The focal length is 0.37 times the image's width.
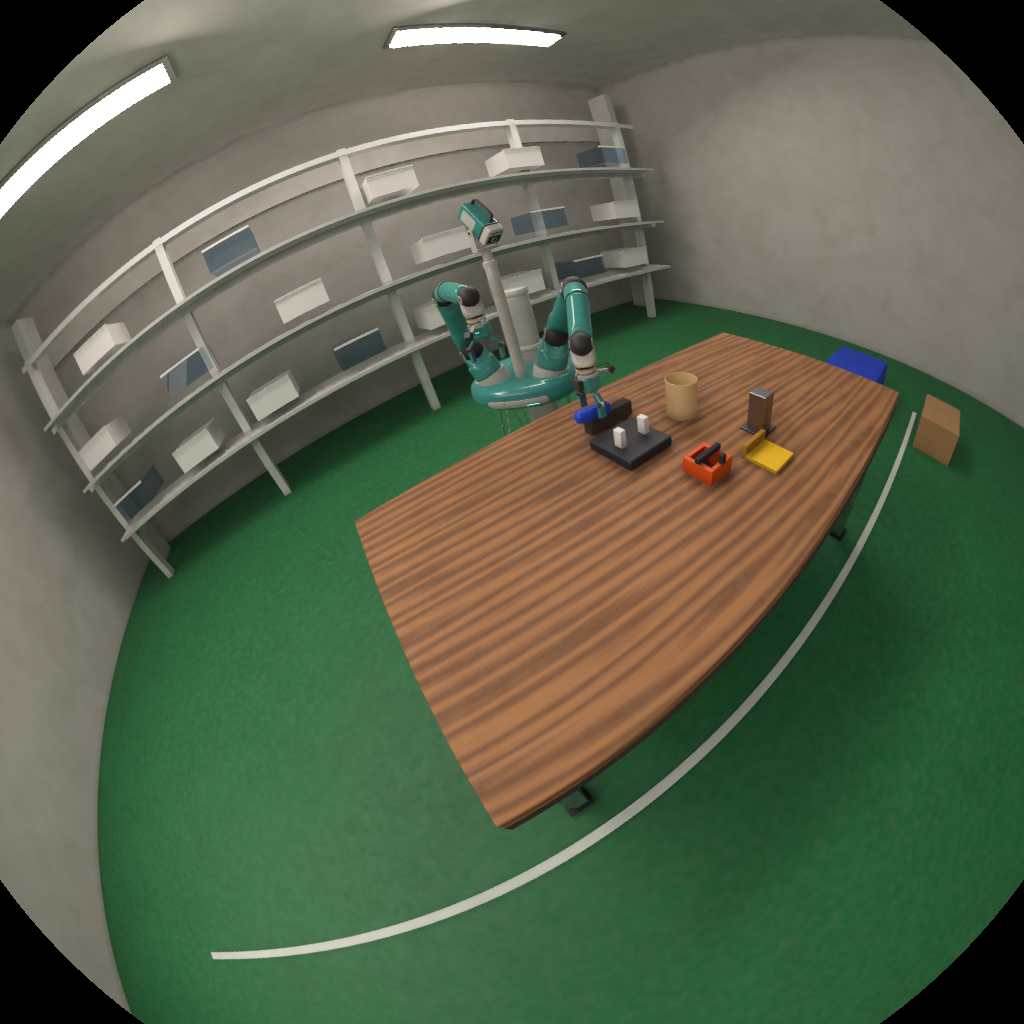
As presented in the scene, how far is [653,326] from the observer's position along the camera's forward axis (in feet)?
14.294

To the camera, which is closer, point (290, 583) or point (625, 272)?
point (290, 583)

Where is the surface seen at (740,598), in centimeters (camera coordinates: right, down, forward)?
(44.8, 17.0, 64.0)

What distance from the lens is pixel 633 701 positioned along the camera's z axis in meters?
0.565

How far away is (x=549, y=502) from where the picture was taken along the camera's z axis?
1.001 m

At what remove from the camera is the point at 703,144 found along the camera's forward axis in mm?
2887

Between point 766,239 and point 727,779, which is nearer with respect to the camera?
point 727,779

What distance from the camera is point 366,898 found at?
82.9 cm

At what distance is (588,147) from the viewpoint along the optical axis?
382.1cm

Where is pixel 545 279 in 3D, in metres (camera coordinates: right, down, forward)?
(0.483, -3.355, 4.769)

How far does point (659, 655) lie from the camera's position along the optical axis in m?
0.613

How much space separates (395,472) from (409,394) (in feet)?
6.080

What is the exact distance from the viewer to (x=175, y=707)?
1661 mm

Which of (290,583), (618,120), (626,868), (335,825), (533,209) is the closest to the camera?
(626,868)

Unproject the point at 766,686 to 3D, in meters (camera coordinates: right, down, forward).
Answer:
(0.983, 0.674, 1.130)

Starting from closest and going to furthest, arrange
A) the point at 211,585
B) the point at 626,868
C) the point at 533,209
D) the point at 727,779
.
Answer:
the point at 626,868, the point at 727,779, the point at 211,585, the point at 533,209

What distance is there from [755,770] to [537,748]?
103.4cm

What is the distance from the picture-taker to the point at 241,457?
3.860 meters

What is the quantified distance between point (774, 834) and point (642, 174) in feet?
20.331

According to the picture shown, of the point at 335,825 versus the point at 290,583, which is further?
the point at 290,583

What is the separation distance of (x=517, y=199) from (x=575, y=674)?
559.7 cm

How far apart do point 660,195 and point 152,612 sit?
850.0 cm

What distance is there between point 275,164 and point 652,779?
585.3 centimetres
